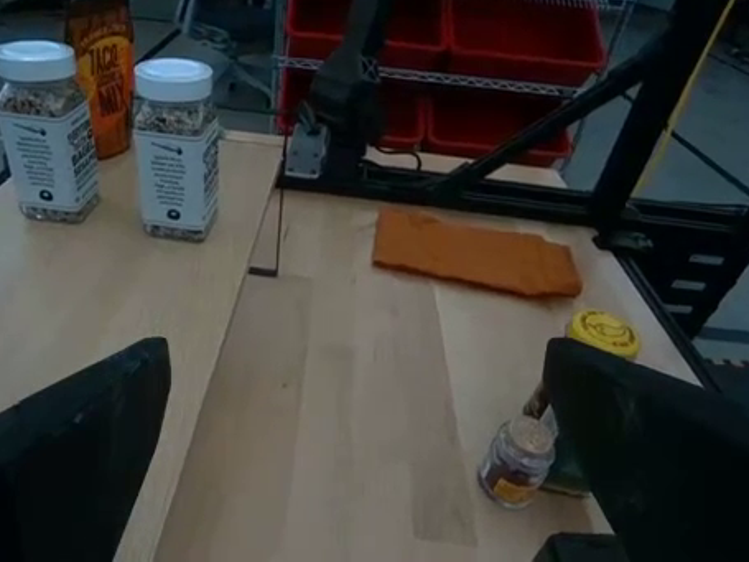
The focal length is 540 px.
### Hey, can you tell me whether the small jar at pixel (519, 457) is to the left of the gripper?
Nope.

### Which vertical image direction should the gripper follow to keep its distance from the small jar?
Up.

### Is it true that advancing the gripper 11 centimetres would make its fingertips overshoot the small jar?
Nope.

